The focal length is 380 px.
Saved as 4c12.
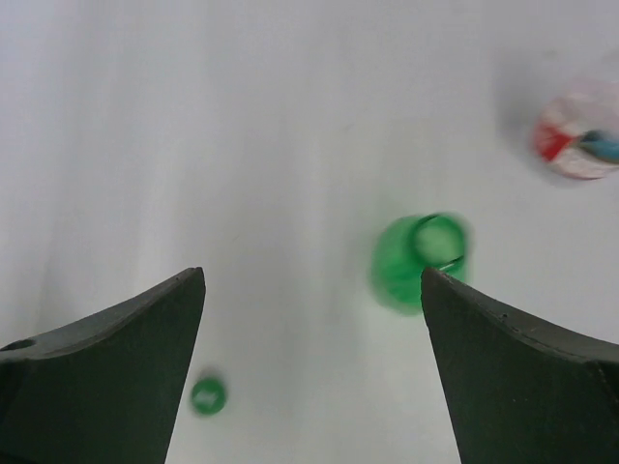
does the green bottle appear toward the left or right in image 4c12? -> right
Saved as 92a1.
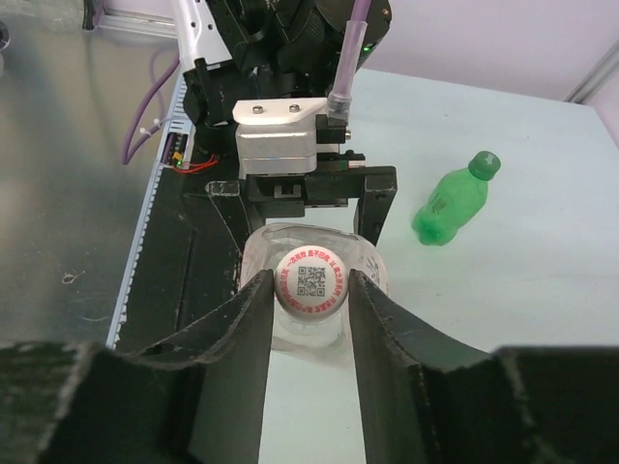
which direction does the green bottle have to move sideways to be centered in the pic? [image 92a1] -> left
